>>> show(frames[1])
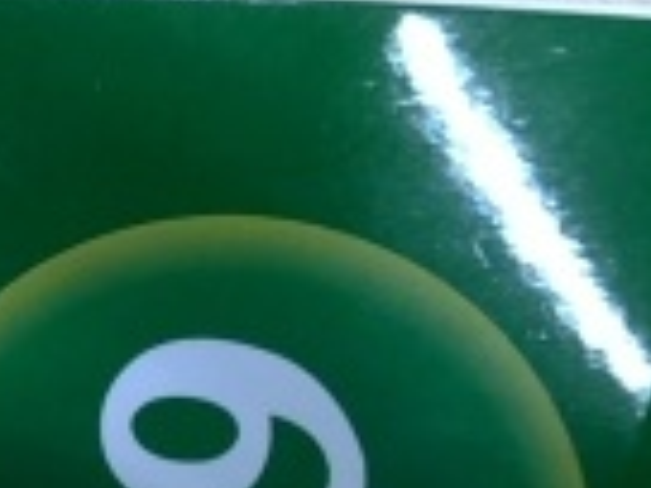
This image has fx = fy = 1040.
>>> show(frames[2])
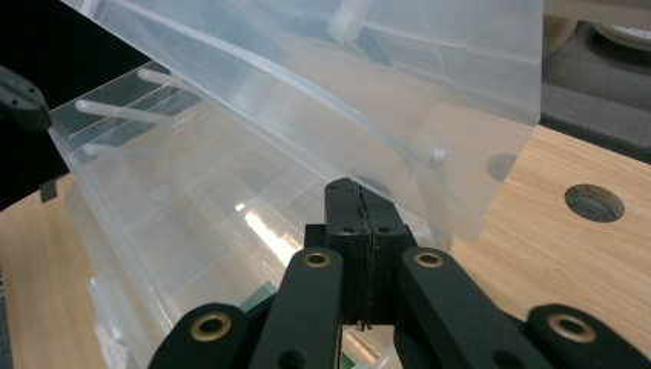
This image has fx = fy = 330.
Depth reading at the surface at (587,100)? Approximately 129.0cm.
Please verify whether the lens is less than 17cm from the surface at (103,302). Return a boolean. False
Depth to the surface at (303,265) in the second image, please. Approximately 7.1cm.
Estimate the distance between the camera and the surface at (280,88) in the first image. Approximately 7.3cm.
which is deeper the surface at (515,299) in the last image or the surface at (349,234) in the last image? The surface at (515,299) in the last image.
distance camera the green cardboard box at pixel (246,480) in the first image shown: Approximately 7.5cm.
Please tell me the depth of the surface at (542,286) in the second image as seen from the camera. Approximately 28.7cm.
